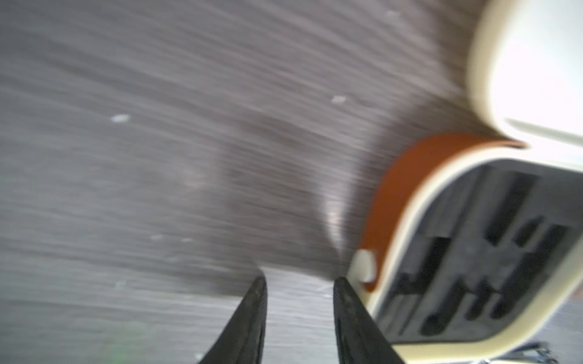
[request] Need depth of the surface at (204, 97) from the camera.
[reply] 2.4 in.
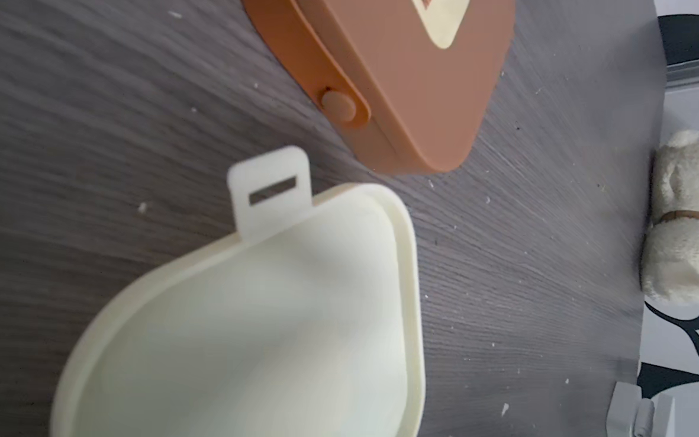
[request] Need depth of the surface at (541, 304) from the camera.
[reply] 12.2 in.
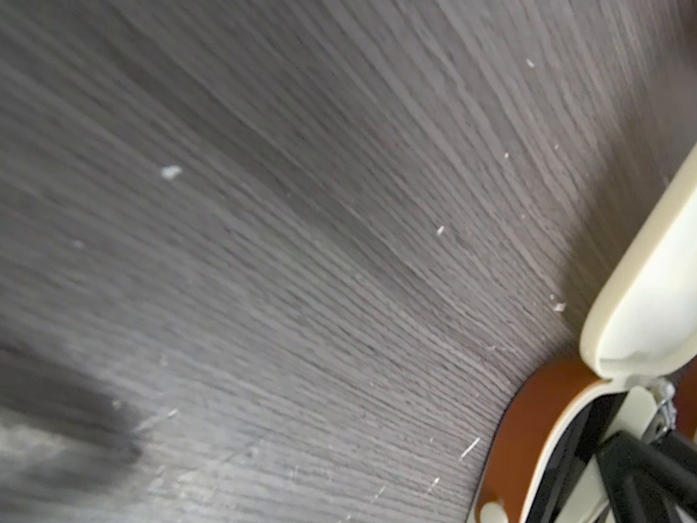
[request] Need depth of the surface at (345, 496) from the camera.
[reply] 5.6 in.
